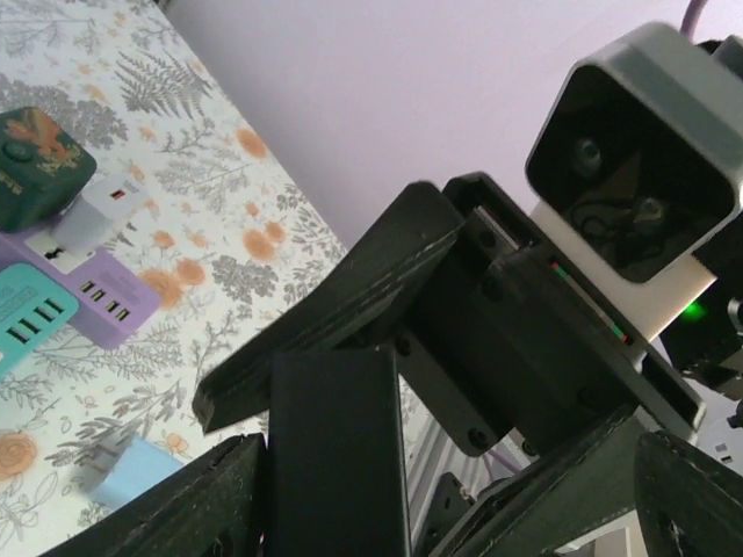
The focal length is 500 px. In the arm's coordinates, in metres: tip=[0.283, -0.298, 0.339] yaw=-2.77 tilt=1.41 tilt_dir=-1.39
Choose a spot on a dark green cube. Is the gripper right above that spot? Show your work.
Dark green cube: pixel (17, 168)
Going straight down, the gripper lands: below the picture
Error right in the picture ≈ -0.131 m
Error up in the picture ≈ 0.230 m
Picture right, in the arm's axes = (cos(yaw), sin(yaw)) = (cos(-2.77), sin(-2.77)) = (-0.932, -0.363)
Picture up, in the arm's axes = (-sin(yaw), cos(yaw)) = (0.363, -0.932)
Move = error right * picture right + error up * picture up = -0.131 * (-0.932, -0.363) + 0.230 * (0.363, -0.932) = (0.206, -0.167) m
New position = tip + move = (0.283, -0.298) + (0.206, -0.167) = (0.489, -0.465) m
Distance to move = sqrt(0.206^2 + (-0.167)^2) = 0.265 m
Lined up (within 0.02 m)? 0.265 >= 0.02, so no
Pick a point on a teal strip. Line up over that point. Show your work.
Teal strip: pixel (5, 337)
Going straight down, the gripper lands: below the picture
Error right in the picture ≈ -0.075 m
Error up in the picture ≈ 0.163 m
Picture right, in the arm's axes = (cos(yaw), sin(yaw)) = (cos(-2.77), sin(-2.77)) = (-0.932, -0.363)
Picture up, in the arm's axes = (-sin(yaw), cos(yaw)) = (0.363, -0.932)
Move = error right * picture right + error up * picture up = -0.075 * (-0.932, -0.363) + 0.163 * (0.363, -0.932) = (0.129, -0.125) m
New position = tip + move = (0.283, -0.298) + (0.129, -0.125) = (0.412, -0.423) m
Distance to move = sqrt(0.129^2 + (-0.125)^2) = 0.180 m
Lined up already (within 0.02 m)? 0.180 >= 0.02, so no
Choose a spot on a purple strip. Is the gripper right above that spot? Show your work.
Purple strip: pixel (96, 296)
Going straight down, the gripper lands: below the picture
Error right in the picture ≈ -0.048 m
Error up in the picture ≈ 0.226 m
Picture right, in the arm's axes = (cos(yaw), sin(yaw)) = (cos(-2.77), sin(-2.77)) = (-0.932, -0.363)
Picture up, in the arm's axes = (-sin(yaw), cos(yaw)) = (0.363, -0.932)
Move = error right * picture right + error up * picture up = -0.048 * (-0.932, -0.363) + 0.226 * (0.363, -0.932) = (0.127, -0.193) m
New position = tip + move = (0.283, -0.298) + (0.127, -0.193) = (0.410, -0.491) m
Distance to move = sqrt(0.127^2 + (-0.193)^2) = 0.231 m
Lined up (within 0.02 m)? 0.231 >= 0.02, so no
